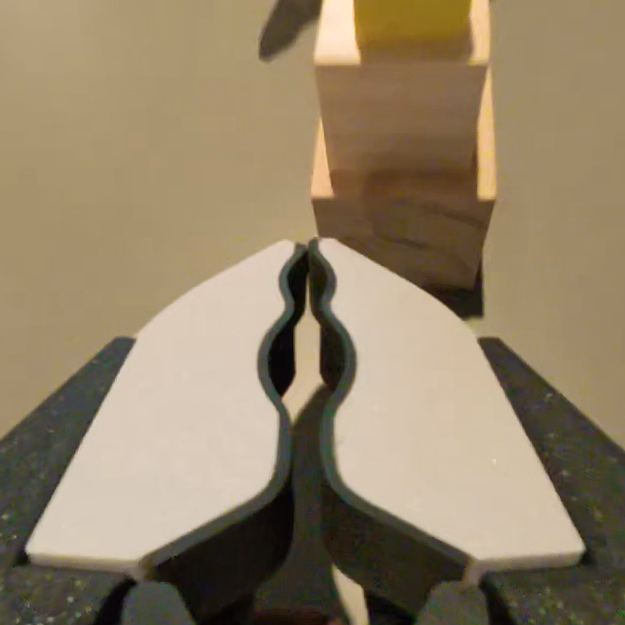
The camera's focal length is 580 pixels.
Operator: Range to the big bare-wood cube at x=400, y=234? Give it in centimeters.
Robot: 17.2 centimeters
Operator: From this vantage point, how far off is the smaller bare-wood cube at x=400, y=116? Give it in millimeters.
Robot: 141 millimeters
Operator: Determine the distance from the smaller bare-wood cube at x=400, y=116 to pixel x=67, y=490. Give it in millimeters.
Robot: 111 millimeters
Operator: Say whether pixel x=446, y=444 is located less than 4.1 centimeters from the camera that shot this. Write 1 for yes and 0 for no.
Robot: 0
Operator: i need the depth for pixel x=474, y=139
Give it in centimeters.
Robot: 14.4 centimeters
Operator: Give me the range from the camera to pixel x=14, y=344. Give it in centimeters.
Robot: 20.7 centimeters
